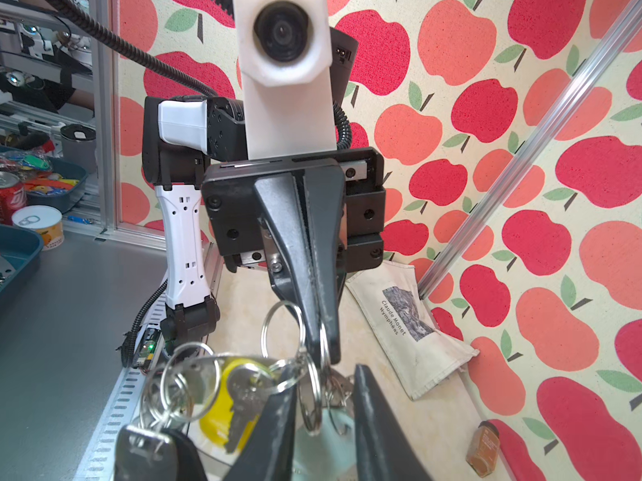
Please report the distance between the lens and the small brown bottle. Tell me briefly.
Relative to the camera, the small brown bottle sits at a depth of 59.6 centimetres.
